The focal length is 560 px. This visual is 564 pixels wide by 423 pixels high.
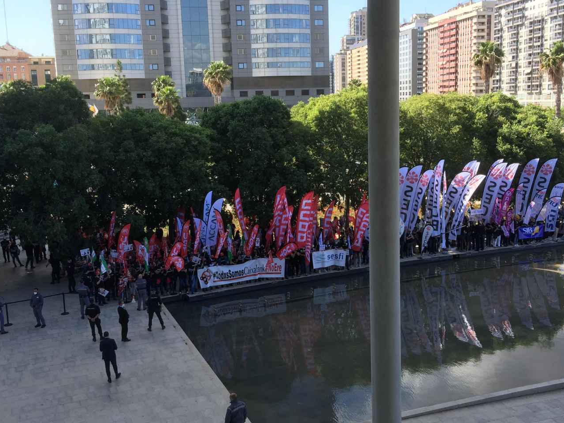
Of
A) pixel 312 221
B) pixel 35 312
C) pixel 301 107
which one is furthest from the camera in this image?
pixel 301 107

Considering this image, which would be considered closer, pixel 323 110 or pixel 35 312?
pixel 35 312

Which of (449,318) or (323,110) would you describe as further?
(323,110)

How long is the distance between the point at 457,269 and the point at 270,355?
12343mm

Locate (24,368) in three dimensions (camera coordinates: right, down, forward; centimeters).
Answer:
(-738, 448, 1634)

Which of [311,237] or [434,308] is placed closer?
[434,308]

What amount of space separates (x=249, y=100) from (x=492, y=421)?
20095 mm

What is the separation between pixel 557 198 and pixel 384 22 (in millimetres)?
25426

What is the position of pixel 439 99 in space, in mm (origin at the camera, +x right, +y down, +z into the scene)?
(9272, -6554, 32915)

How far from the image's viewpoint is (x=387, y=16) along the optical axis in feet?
25.5

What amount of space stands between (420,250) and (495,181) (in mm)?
5170

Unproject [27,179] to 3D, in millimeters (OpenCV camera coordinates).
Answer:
(-9925, -1245, 22241)

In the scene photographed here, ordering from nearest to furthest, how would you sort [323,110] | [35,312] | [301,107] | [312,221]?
[35,312] → [312,221] → [323,110] → [301,107]

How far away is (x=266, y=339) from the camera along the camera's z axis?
18.4m

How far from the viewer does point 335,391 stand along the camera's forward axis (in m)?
14.5

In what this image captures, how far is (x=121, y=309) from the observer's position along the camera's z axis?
56.8ft

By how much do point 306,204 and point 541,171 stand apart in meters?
14.6

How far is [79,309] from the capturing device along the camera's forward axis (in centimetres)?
2144

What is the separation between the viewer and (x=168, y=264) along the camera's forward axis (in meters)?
22.5

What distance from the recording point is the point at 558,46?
170 feet

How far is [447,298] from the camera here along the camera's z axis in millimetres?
21853

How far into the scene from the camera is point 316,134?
29.6 m

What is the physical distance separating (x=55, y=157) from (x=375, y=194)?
17.8m
